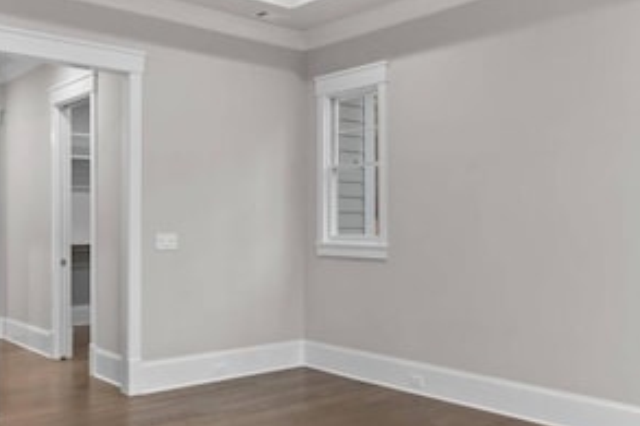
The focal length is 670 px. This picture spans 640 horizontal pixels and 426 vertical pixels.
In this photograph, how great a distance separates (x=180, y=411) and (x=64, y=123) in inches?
133

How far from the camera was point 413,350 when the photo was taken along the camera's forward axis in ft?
16.6

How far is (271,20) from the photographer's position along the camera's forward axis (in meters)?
5.84

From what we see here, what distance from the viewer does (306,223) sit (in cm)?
619

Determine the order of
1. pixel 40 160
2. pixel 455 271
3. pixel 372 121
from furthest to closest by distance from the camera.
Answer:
pixel 40 160 → pixel 372 121 → pixel 455 271

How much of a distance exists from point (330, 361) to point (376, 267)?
3.27 ft

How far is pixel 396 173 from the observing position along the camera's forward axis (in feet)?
17.4

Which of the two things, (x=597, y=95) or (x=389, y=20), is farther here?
(x=389, y=20)

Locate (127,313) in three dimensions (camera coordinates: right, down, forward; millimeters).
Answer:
(-1449, 783, 5282)

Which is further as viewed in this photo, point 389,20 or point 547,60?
point 389,20

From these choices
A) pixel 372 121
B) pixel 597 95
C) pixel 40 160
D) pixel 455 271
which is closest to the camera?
pixel 597 95

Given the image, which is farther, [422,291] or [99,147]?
[99,147]

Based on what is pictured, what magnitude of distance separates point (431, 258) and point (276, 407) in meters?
1.57

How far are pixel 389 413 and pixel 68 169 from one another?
400 cm

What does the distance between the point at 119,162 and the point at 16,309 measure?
2.91m

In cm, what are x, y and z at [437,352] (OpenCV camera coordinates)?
(90, 105, 488)

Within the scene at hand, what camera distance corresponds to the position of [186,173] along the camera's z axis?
18.2 ft

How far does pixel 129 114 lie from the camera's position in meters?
5.28

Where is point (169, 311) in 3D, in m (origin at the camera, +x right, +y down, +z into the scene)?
(-1.16, 0.79, 5.39)

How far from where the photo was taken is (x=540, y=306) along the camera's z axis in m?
4.19

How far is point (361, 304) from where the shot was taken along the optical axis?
18.2 ft

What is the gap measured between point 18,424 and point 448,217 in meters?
3.21

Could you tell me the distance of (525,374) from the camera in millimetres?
4256
